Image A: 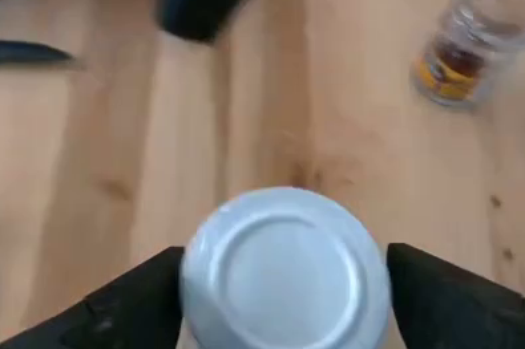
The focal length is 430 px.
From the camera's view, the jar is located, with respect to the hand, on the right.
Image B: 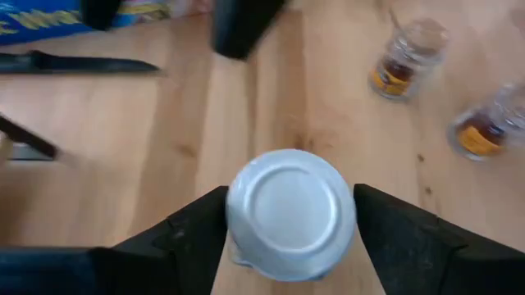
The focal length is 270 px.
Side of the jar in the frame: right.
